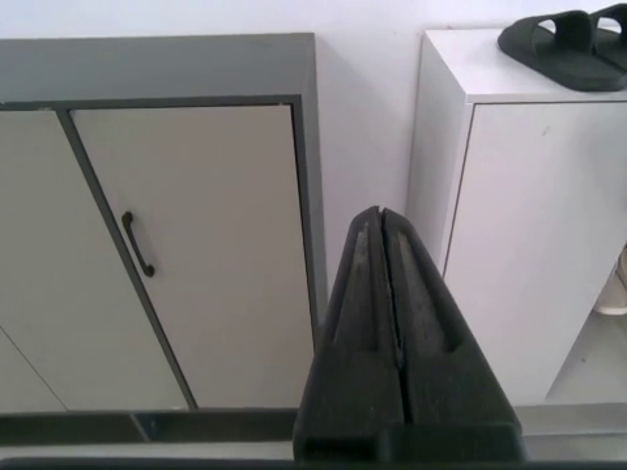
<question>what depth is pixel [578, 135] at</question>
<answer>20.8 inches</answer>
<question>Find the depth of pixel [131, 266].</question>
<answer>26.8 inches</answer>
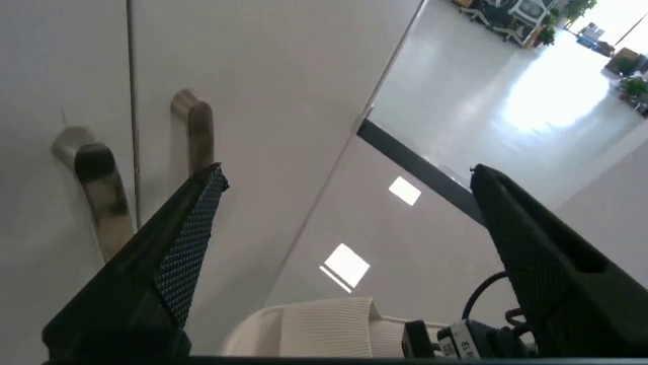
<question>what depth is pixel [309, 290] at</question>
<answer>42.2 inches</answer>
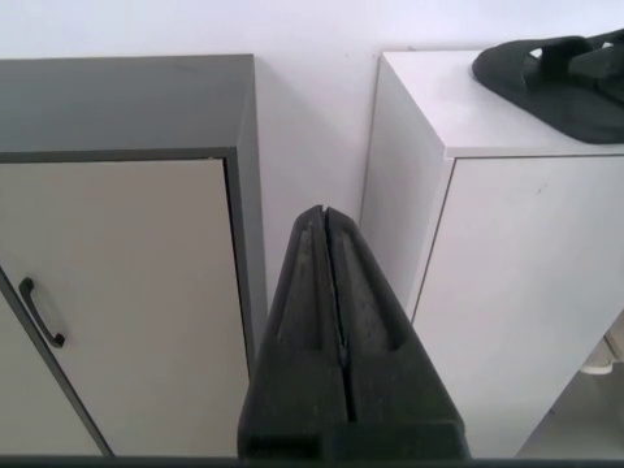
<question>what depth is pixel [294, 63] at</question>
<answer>25.9 inches</answer>
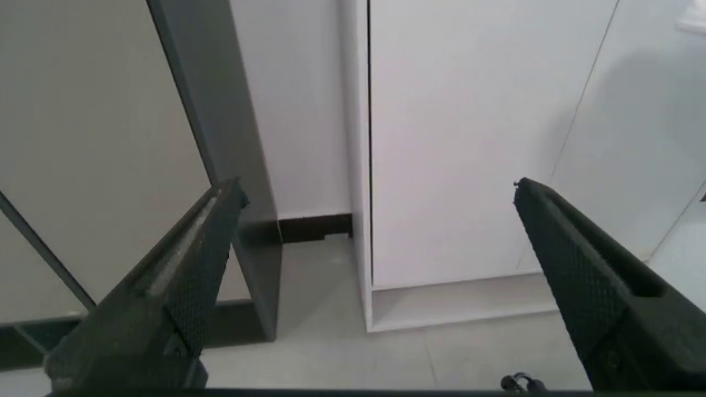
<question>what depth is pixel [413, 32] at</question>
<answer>16.2 inches</answer>
